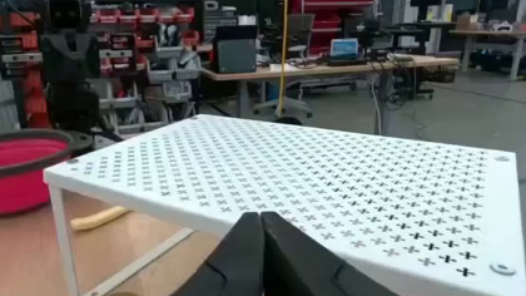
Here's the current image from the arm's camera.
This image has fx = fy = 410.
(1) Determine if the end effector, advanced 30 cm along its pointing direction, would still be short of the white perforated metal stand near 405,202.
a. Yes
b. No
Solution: b.
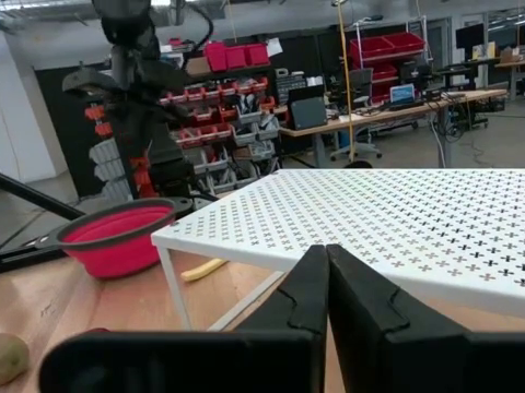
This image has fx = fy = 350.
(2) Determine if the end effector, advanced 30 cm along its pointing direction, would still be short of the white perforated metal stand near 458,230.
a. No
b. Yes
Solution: a.
